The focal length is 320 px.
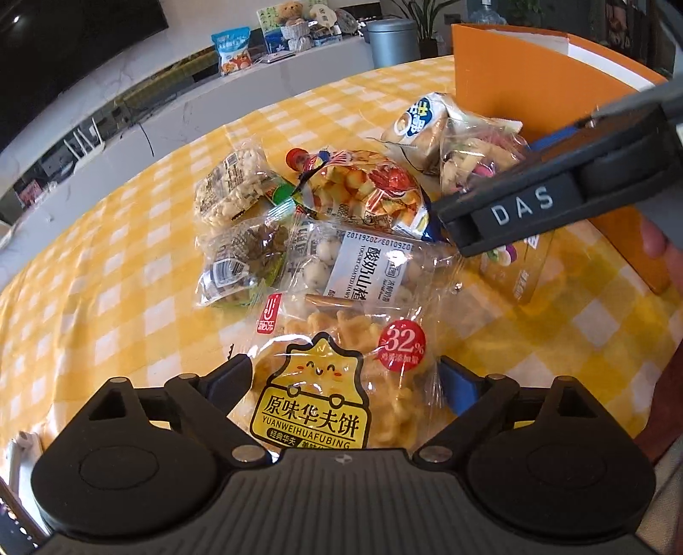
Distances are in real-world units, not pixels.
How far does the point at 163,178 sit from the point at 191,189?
9.4cm

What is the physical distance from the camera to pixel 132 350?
21.0cm

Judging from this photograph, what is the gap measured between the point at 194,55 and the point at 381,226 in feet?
5.479

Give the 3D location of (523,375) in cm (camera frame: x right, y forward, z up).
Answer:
(9.4, 14.3, -4.6)

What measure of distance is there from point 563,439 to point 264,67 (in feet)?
5.209

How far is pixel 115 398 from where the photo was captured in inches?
2.88

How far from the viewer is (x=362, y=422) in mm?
116

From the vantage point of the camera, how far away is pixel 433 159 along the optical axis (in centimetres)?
20.5

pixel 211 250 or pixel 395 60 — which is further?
pixel 395 60

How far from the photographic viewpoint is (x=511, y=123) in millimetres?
175

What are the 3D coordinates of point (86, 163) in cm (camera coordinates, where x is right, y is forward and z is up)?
(-117.7, 101.4, 56.0)

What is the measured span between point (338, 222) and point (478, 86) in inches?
8.51

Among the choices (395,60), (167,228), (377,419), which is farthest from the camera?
(395,60)

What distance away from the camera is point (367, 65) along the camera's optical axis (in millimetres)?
1358

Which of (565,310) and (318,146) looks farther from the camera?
(318,146)

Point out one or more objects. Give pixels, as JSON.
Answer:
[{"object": "yellow-labelled clear waffle packet", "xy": [338, 396]}]

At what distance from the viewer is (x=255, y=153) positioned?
0.268m

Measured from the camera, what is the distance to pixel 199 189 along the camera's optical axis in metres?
0.289
